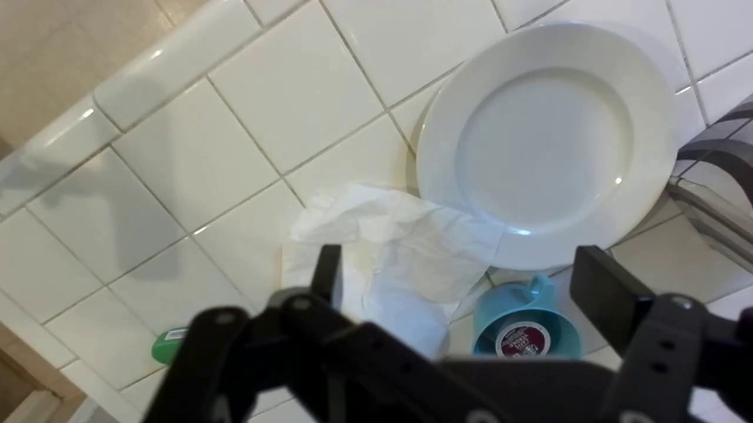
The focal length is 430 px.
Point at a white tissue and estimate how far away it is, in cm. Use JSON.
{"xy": [419, 247], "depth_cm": 41.1}
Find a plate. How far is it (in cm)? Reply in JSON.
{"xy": [547, 145], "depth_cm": 36.9}
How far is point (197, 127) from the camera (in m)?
0.370
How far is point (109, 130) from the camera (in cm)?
37.1
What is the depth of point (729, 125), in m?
0.337
